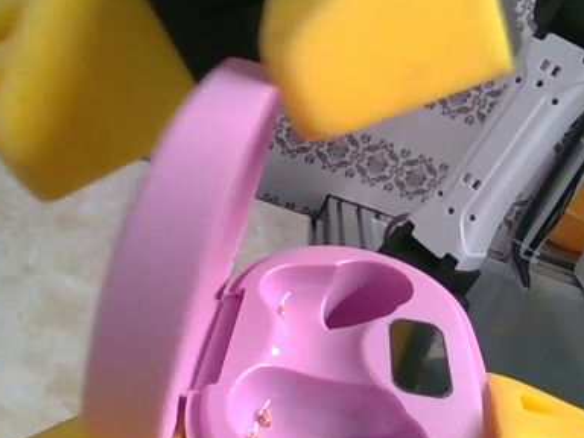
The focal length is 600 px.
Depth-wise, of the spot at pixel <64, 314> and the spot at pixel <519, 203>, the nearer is the spot at pixel <64, 314>.
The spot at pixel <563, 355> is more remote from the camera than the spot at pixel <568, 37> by 28.9 cm.
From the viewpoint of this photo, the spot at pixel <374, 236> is 79.9 cm away.
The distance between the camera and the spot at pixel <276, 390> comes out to 8.3 cm.
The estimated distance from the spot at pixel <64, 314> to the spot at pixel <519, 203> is 62.8 cm.
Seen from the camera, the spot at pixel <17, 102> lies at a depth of 9.6 cm.
